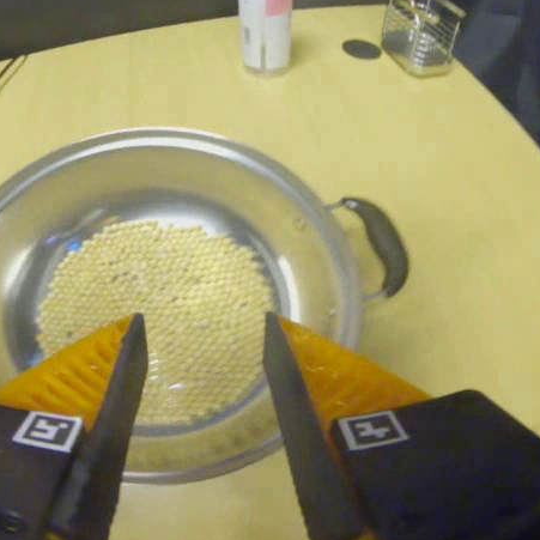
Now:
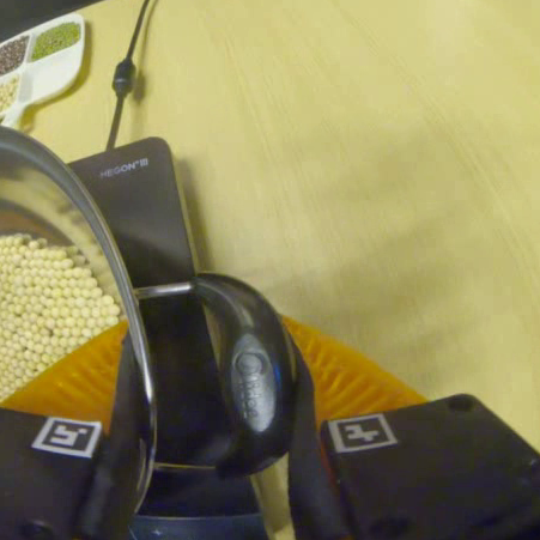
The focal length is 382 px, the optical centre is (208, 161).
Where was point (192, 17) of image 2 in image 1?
[25, 92]
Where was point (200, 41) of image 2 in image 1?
[18, 112]
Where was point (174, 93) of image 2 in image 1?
out of view
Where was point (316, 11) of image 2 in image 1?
[110, 93]
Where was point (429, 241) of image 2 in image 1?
[80, 294]
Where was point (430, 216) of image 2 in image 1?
[90, 275]
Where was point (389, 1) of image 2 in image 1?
[179, 86]
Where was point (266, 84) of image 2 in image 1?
[36, 154]
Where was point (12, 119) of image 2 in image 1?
out of view
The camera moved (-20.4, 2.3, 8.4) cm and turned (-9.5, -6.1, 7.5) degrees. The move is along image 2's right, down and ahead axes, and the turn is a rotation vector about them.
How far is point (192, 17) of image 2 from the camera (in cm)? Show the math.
Match in image 1: (25, 92)
Lens distortion: too large to triangulate
Depth by eye ≈ 40.6 cm
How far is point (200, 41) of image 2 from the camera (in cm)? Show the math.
Match in image 1: (18, 112)
Lens distortion: too large to triangulate
Depth by eye ≈ 37.9 cm
